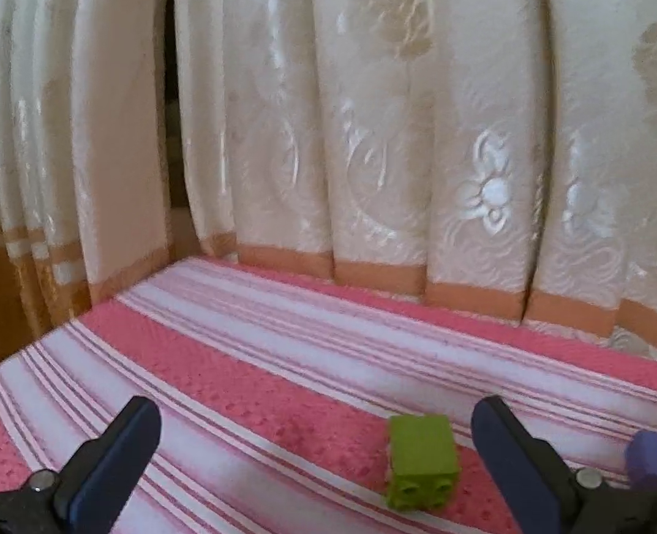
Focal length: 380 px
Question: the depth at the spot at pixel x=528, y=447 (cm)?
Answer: 7.3

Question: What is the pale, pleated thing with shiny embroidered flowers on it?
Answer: It is a curtain hanging behind the striped cloth.

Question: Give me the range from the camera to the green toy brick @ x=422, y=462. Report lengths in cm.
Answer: 15.2

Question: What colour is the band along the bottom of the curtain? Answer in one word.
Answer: Orange

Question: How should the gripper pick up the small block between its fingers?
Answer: Grip it gently by opposite sides.

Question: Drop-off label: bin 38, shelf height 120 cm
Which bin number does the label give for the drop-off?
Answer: The label gives bin 38.

